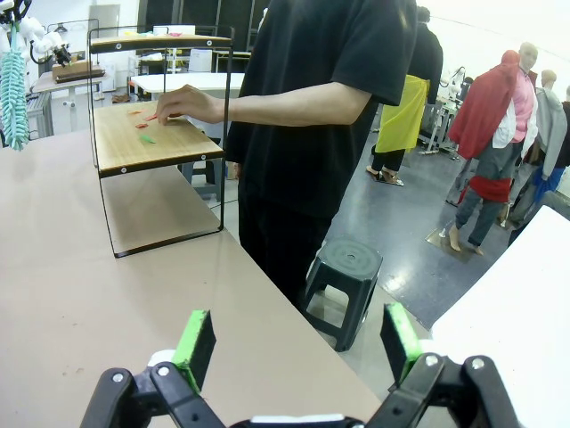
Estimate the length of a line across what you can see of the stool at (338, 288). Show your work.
Real span ≈ 43.1 cm
Edge pixels: (323, 331), (356, 242)
Apparent span = √((356 - 323)² + (331 - 242)²) = 95 px
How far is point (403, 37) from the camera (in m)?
0.470
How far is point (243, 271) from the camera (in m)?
0.518
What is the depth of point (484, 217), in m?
2.098
